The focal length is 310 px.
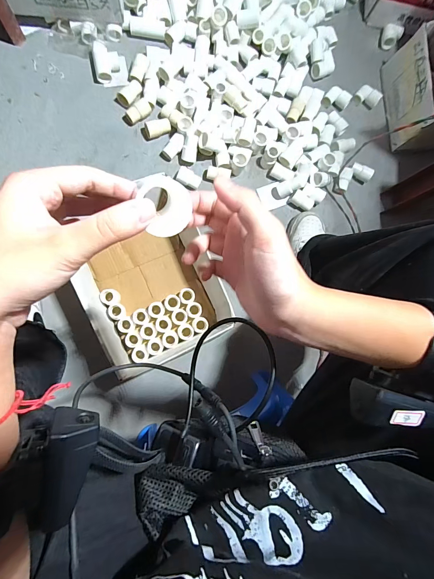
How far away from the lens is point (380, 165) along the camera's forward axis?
69.8cm

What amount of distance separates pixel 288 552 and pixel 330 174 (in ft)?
2.168

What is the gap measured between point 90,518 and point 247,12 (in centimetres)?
84.6

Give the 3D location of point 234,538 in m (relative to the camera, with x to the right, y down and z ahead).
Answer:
(0.014, 0.201, 0.247)

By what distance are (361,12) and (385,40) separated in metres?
0.085

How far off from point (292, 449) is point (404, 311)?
190 millimetres

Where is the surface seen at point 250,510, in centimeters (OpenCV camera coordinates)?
(2.6, 17.5, 24.2)

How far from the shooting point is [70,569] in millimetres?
222

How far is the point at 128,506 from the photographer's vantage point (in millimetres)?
276

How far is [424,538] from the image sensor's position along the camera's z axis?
17.7 centimetres

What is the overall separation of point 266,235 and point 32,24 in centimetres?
77.2

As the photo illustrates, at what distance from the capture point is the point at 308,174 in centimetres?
65.3

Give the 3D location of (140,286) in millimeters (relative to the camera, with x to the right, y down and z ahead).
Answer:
(-157, -6, 629)

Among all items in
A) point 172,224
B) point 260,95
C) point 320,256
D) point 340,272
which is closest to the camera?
point 172,224

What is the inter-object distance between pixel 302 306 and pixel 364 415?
4.19 inches

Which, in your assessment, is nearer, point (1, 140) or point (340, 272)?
point (340, 272)

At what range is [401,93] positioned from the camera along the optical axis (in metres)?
0.660

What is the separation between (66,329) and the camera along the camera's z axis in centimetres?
59.4

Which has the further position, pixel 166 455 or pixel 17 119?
pixel 17 119

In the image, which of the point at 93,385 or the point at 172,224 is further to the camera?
the point at 93,385

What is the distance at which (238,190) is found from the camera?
0.182 metres

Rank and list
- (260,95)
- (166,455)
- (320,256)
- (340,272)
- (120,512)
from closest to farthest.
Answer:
(120,512)
(166,455)
(340,272)
(320,256)
(260,95)

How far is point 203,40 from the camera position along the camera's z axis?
25.22 inches
